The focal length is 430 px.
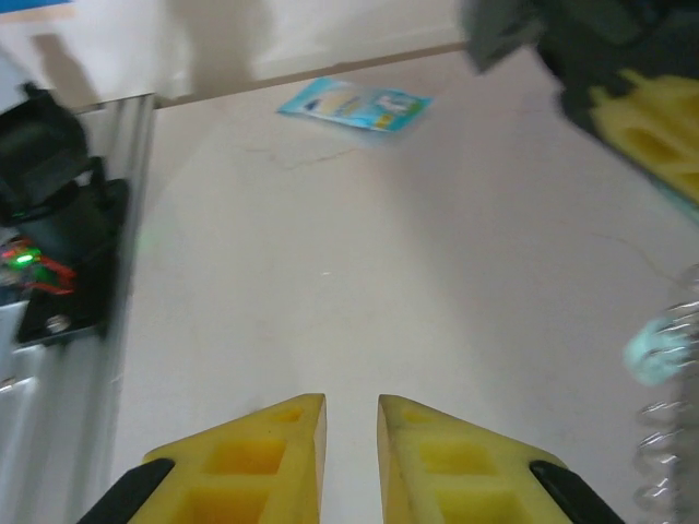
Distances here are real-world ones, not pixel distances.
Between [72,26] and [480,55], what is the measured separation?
630 millimetres

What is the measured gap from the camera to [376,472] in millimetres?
249

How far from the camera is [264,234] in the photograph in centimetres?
39.3

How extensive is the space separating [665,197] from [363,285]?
0.285m

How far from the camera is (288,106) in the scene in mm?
544

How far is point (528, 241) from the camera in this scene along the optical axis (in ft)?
1.180

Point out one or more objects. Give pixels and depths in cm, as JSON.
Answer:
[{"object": "blue packet", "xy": [355, 106], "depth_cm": 50.9}]

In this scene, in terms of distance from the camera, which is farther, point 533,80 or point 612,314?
point 533,80

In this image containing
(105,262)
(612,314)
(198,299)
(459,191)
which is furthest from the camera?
(459,191)

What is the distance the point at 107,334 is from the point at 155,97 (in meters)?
0.412

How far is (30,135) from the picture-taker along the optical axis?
287 mm

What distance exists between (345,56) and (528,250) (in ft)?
1.453

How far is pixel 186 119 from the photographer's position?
0.554m

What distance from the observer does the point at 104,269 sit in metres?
0.367

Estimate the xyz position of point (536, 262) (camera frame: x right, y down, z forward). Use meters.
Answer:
(0.152, 0.000, 0.344)

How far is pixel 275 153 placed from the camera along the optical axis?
480 millimetres

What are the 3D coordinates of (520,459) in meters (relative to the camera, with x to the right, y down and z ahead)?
(0.026, 0.030, 0.064)

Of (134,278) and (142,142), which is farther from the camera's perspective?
(142,142)
